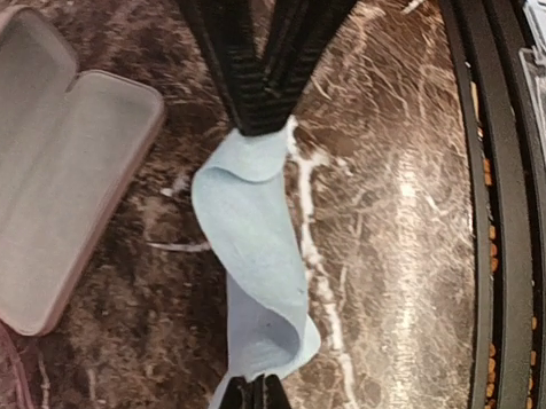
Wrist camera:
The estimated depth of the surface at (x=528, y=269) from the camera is 19.6 cm.
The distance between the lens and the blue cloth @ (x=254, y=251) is 12.3 cm.
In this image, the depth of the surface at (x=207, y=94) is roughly 23.4 cm.
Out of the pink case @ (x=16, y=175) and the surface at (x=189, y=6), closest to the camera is the surface at (x=189, y=6).
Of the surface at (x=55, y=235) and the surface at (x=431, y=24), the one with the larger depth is the surface at (x=431, y=24).
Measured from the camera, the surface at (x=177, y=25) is 25.2 cm away.
